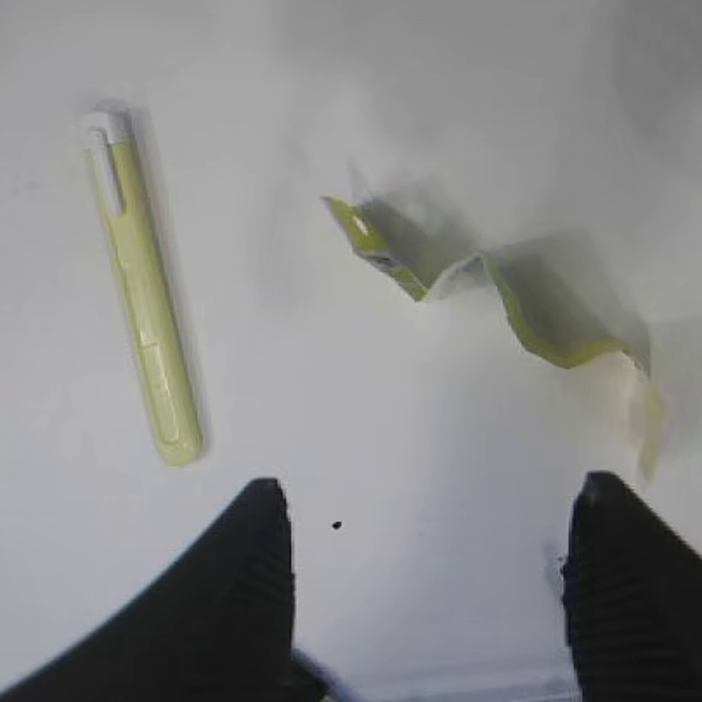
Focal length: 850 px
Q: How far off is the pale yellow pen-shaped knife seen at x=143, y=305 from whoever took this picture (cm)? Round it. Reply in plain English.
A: Measured from the camera, the pale yellow pen-shaped knife seen at x=143, y=305 is 31 cm away.
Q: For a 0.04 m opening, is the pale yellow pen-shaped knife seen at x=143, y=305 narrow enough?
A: Yes
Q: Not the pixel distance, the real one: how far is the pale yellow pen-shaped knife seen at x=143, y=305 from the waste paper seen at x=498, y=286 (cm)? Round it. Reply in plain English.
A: From the pale yellow pen-shaped knife seen at x=143, y=305 to the waste paper seen at x=498, y=286 it is 13 cm.
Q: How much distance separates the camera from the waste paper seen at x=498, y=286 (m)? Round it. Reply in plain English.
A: From the lens, the waste paper seen at x=498, y=286 is about 0.28 m away.
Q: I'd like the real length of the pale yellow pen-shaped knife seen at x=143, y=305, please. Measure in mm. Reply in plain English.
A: Along its longest axis, the pale yellow pen-shaped knife seen at x=143, y=305 measures 131 mm.
